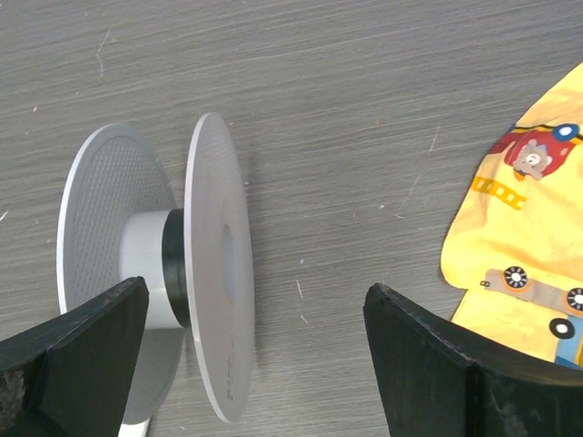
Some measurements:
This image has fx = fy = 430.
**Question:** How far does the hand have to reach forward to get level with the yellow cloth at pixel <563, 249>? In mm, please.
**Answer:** 124 mm

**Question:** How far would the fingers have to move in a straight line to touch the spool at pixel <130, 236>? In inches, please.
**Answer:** 5.0 in

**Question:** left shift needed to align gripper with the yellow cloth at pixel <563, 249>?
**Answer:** no

